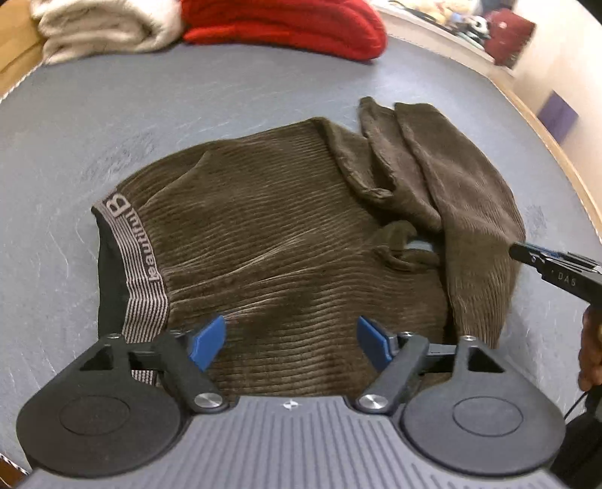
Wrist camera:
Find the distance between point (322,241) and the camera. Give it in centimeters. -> 30.6 centimeters.
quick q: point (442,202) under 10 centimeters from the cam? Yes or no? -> No.
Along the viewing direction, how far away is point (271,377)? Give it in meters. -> 0.226 meters.
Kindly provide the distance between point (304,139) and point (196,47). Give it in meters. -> 0.543 meters.
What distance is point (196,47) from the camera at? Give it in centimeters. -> 61.3 centimeters.
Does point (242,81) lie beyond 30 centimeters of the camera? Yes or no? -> Yes.
